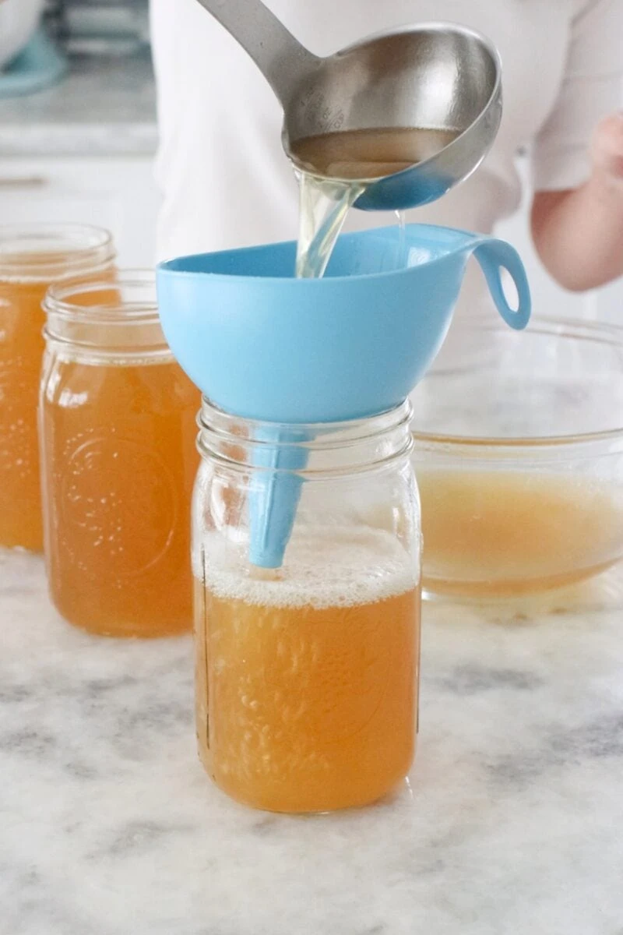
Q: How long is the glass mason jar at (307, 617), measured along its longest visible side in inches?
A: 6.6
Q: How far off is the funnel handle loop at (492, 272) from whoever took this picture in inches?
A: 32.3
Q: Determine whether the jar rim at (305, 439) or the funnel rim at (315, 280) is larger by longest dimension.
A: funnel rim
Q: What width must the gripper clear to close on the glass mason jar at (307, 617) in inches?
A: 3.8
